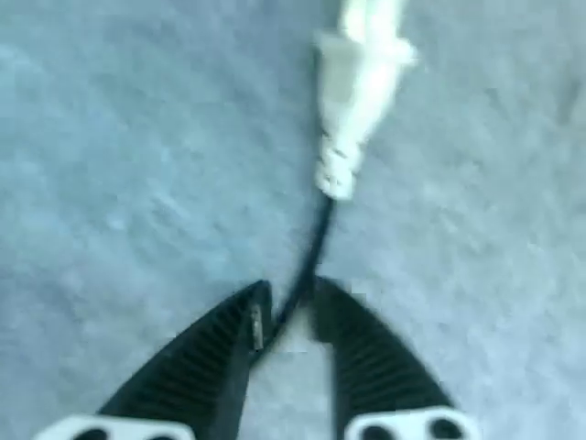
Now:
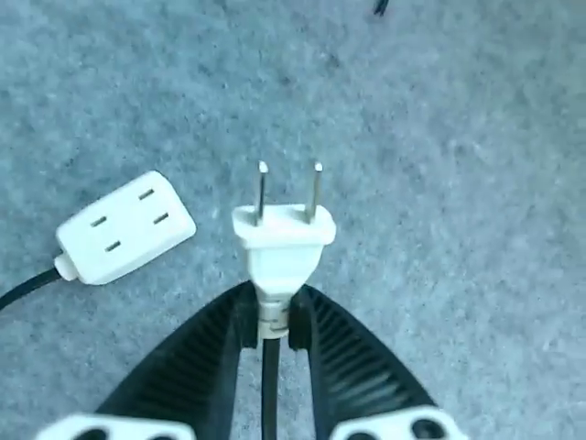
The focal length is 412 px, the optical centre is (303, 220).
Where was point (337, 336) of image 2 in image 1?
on the gripper
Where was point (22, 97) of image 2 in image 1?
out of view
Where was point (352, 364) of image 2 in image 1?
on the gripper
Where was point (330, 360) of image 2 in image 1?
on the gripper
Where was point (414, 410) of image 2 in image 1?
on the gripper
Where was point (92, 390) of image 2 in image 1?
out of view
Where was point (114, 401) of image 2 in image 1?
on the gripper
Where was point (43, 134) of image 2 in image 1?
out of view
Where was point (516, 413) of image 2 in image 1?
out of view
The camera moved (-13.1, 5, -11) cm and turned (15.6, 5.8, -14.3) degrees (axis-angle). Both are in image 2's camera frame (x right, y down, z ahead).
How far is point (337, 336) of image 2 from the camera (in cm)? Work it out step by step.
Same point in image 1: it moves with the camera, so can't triangulate
Estimated depth ≈ 10.3 cm
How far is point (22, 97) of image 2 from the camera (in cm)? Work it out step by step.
Same point in image 1: out of view, so can't triangulate
Estimated depth ≈ 17.9 cm
